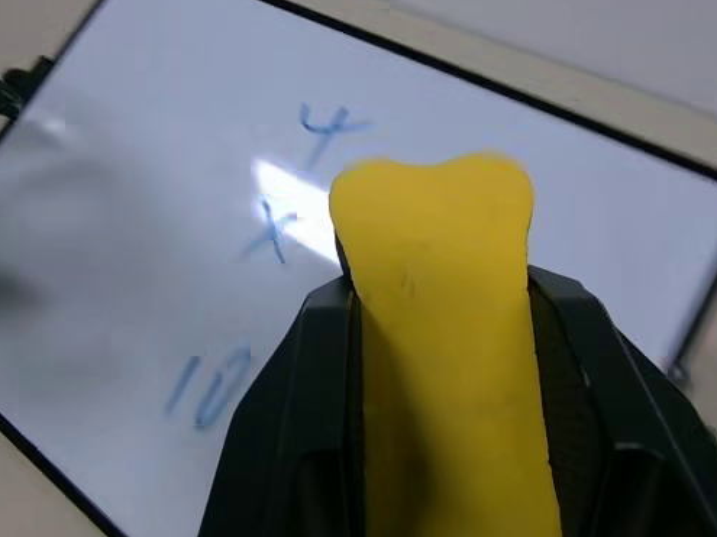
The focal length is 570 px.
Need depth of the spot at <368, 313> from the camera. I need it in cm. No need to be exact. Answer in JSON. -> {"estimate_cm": 9}
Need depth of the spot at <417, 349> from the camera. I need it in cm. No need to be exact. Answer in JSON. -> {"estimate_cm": 9}
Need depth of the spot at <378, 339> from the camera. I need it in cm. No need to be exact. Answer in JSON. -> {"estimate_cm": 9}
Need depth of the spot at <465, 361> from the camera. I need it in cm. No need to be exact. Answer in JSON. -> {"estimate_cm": 9}
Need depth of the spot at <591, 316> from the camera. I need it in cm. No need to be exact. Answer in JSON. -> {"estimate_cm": 8}
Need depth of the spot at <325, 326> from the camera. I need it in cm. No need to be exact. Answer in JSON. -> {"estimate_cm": 8}
